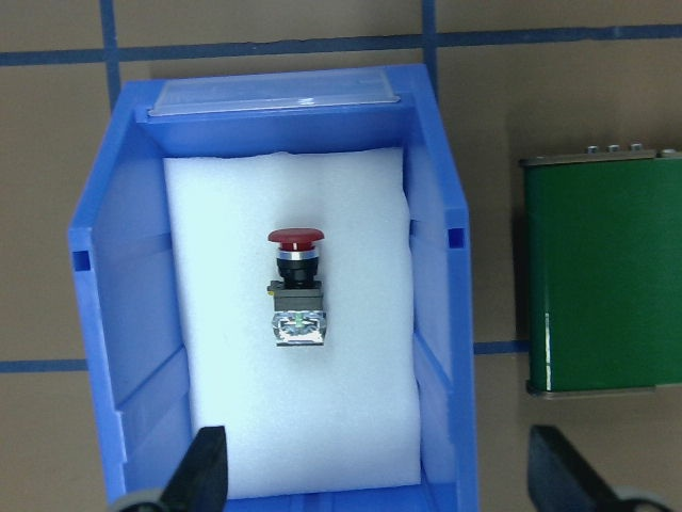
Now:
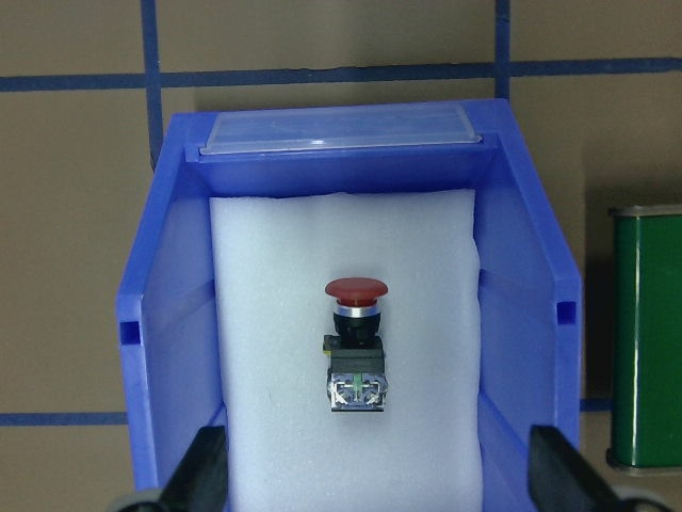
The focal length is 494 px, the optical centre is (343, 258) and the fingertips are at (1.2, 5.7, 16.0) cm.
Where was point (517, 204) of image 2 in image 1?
[426, 151]
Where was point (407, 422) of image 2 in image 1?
[349, 358]
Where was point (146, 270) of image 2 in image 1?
[95, 209]
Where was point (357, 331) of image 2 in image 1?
[297, 273]
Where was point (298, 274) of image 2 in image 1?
[247, 227]
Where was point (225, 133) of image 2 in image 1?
[171, 97]
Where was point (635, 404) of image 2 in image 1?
[547, 338]
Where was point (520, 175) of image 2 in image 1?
[427, 126]
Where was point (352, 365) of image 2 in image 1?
[293, 303]
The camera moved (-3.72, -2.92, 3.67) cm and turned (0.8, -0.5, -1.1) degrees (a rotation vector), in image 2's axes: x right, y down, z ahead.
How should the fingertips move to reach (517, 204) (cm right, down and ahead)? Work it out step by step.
In image 1: (426, 151)
Lens distortion: small
Corrected for the turn = (426, 151) rotated by (-0.8, 0.5, 1.1) degrees = (432, 160)
Parallax in x = 432 − 517 = -85 px
Pixels from centre = 432 − 343 = 89 px
Depth = (focal length × move right − pixels from centre × move ahead) / parallax = (494 × (-3.72) − 89 × 3.67) / (-85) = (-1837.68 − 326.63) / (-85) = -2164.31 / (-85) = 25.5 cm
Right of the camera = (x − centre x) × depth / focal length = (517 − 343) × 25.5 / 494 = 9.0 cm
Down from the camera = (y − centre y) × depth / focal length = (204 − 258) × 25.5 / 494 = -2.8 cm
From the fingertips = (right, down, depth) − fingertips = (9.0, -2.8, 25.5) − (1.2, 5.7, 16.0) = (7.8, -8.5, 9.5) cm
Between the fingers? no
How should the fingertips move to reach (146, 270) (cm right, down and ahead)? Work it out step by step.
In image 1: (95, 209)
Lens distortion: small
Corrected for the turn = (95, 209) rotated by (-0.8, 0.5, 1.1) degrees = (102, 211)
Parallax in y = 211 − 270 = -59 px
Pixels from centre = 211 − 258 = -47 px
Depth = (focal length × move down − pixels from centre × move ahead) / parallax = (494 × (-2.92) − (-47) × 3.67) / (-59) = (-1442.48 − (-172.49)) / (-59) = -1269.99 / (-59) = 21.5 cm
Right of the camera = (x − centre x) × depth / focal length = (146 − 343) × 21.5 / 494 = -8.6 cm
Down from the camera = (y − centre y) × depth / focal length = (270 − 258) × 21.5 / 494 = 0.5 cm
From the fingertips = (right, down, depth) − fingertips = (-8.6, 0.5, 21.5) − (1.2, 5.7, 16.0) = (-9.8, -5.2, 5.5) cm
Between the fingers? no
